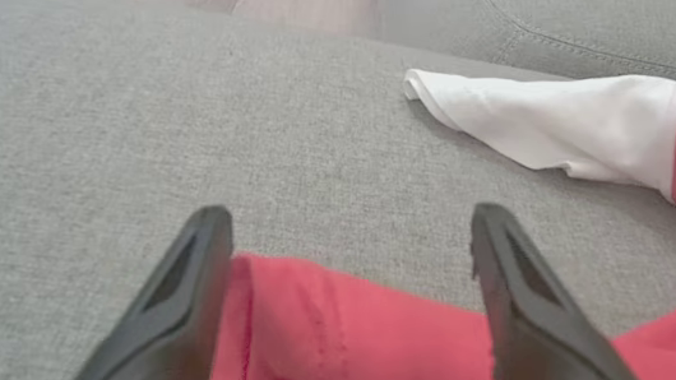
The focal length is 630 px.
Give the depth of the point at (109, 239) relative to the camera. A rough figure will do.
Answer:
Around 0.18 metres.
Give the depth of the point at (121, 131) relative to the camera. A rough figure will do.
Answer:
Around 0.22 metres.
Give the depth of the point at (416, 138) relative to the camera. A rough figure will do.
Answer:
Around 0.25 metres.
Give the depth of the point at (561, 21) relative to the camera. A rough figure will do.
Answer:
Around 0.51 metres.
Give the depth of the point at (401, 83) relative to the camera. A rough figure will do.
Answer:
Around 0.29 metres.
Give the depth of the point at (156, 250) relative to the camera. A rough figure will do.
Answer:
Around 0.18 metres.
